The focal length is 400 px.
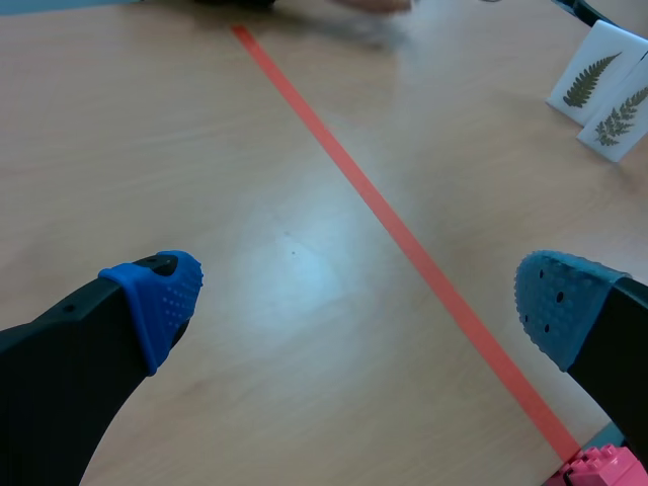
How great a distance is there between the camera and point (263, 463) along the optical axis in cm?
25.5

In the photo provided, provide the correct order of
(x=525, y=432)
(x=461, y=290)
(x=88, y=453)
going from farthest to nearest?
(x=461, y=290) → (x=525, y=432) → (x=88, y=453)

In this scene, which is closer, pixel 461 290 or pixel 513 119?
pixel 461 290

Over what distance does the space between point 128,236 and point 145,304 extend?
0.27 meters

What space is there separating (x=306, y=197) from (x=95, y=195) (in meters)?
0.18

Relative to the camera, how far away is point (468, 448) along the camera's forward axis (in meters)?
0.28

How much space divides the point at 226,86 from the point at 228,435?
358mm

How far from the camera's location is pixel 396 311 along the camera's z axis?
0.33 m

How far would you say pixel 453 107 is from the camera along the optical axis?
0.48 metres

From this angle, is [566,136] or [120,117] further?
[566,136]

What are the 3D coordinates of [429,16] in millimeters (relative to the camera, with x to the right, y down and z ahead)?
(154, -352, 592)

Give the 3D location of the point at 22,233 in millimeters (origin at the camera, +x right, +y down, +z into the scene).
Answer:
(-243, -14, 314)

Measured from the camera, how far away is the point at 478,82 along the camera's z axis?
1.706ft

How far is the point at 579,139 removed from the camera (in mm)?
491

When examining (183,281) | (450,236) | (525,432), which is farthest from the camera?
(450,236)

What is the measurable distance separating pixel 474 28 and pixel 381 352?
1.751 ft

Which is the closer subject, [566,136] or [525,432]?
[525,432]

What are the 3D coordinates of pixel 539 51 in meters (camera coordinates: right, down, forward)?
(0.317, -0.299, 0.590)

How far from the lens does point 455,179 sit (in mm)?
418

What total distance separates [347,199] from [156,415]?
238mm

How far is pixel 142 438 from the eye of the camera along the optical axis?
25.2 centimetres

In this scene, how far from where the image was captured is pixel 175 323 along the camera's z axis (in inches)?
3.97

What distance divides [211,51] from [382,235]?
0.31 m
